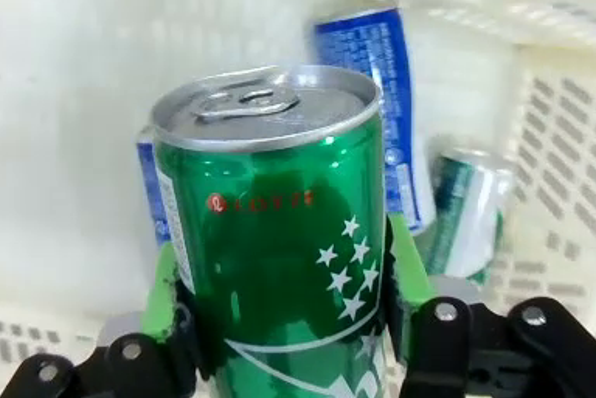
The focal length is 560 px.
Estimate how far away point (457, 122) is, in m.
0.37
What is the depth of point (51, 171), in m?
0.32
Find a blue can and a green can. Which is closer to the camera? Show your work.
Blue can: pixel (367, 42), depth ≈ 29.5 cm
Green can: pixel (266, 151), depth ≈ 10.4 cm
Depths: 10.4 < 29.5
Answer: green can
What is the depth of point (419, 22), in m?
0.35
